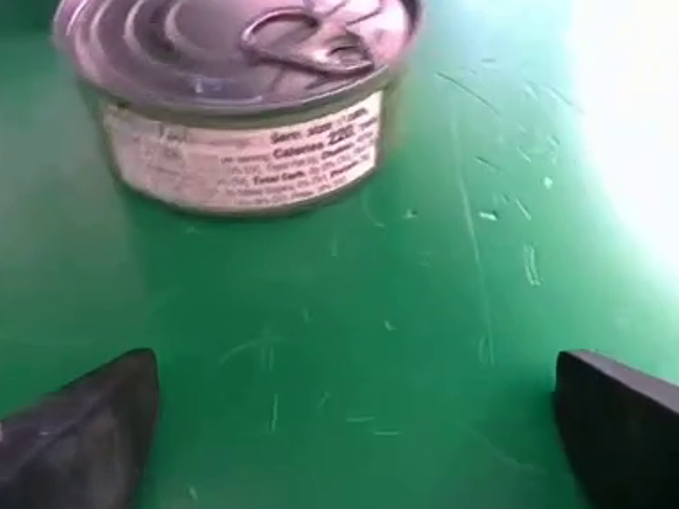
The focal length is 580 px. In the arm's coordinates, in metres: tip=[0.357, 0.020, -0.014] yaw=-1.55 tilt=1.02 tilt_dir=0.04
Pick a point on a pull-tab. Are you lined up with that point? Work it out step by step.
Pull-tab: pixel (330, 52)
Where the gripper would land if lowered straight down: (372, 384)
Error right in the image ≈ -0.007 m
Error up in the image ≈ 0.058 m
Image right, in the arm's axes = (cos(yaw), sin(yaw)) = (cos(-1.55), sin(-1.55)) = (0.021, -1.000)
Image up, in the arm's axes = (-sin(yaw), cos(yaw)) = (1.000, 0.021)
Move = error right * image right + error up * image up = -0.007 * (0.021, -1.000) + 0.058 * (1.000, 0.021) = (0.058, 0.008) m
Target = tip + move = (0.357, 0.020) + (0.058, 0.008) = (0.415, 0.028) m
Length of the move = sqrt(0.058^2 + 0.008^2) = 0.059 m
Lined up (within 0.02 m)? 0.059 >= 0.02, so no
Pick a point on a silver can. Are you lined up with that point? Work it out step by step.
Silver can: pixel (236, 59)
Where the gripper would land if lowered straight down: (372, 384)
Error right in the image ≈ -0.026 m
Error up in the image ≈ 0.056 m
Image right, in the arm's axes = (cos(yaw), sin(yaw)) = (cos(-1.55), sin(-1.55)) = (0.021, -1.000)
Image up, in the arm's axes = (-sin(yaw), cos(yaw)) = (1.000, 0.021)
Move = error right * image right + error up * image up = -0.026 * (0.021, -1.000) + 0.056 * (1.000, 0.021) = (0.055, 0.027) m
Target = tip + move = (0.357, 0.020) + (0.055, 0.027) = (0.412, 0.047) m
Length of the move = sqrt(0.055^2 + 0.027^2) = 0.061 m
Lined up (within 0.02 m)? 0.061 >= 0.02, so no
